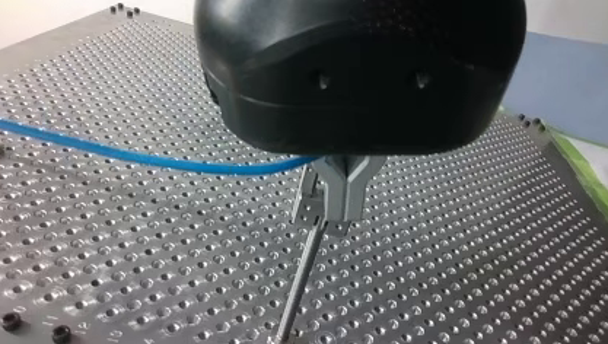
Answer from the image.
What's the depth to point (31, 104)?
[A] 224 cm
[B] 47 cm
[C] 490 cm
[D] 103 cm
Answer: B
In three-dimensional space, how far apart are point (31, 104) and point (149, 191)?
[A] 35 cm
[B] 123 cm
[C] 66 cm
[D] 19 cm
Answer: D
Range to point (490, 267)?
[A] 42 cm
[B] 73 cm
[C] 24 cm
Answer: A
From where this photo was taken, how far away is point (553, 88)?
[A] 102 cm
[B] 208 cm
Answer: A
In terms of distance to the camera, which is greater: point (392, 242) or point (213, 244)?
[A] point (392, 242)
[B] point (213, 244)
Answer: A
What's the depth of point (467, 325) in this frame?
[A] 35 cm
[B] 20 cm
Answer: A
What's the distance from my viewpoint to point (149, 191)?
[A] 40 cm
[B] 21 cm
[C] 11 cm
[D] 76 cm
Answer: A
